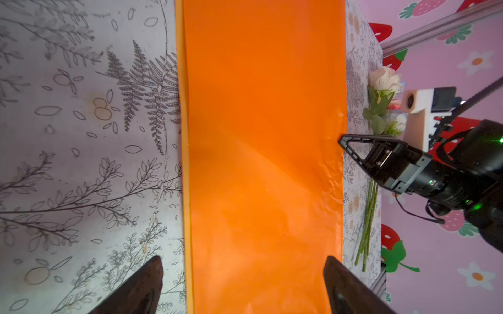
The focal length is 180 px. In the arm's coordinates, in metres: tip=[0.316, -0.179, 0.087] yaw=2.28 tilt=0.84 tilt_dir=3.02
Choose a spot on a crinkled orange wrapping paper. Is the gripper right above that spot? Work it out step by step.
Crinkled orange wrapping paper: at (264, 106)
Spot straight below the gripper: (186, 231)
Offset right in the image ≈ 0.086 m
Offset up in the image ≈ 0.121 m
Image right, in the arm's axes = (cos(yaw), sin(yaw)) = (cos(2.28), sin(2.28)) = (-0.651, 0.759)
Image up, in the arm's axes = (-sin(yaw), cos(yaw)) = (-0.759, -0.651)
Move = offset right × image right + offset up × image up = 0.086 × (-0.651, 0.759) + 0.121 × (-0.759, -0.651) = (-0.148, -0.013) m
Goal = tip + move = (0.316, -0.179) + (-0.148, -0.013) = (0.168, -0.192) m
Distance to move = √((-0.148)² + (-0.013)²) = 0.149 m
Lined up (within 0.02 m)? 0.149 ≥ 0.02, so no
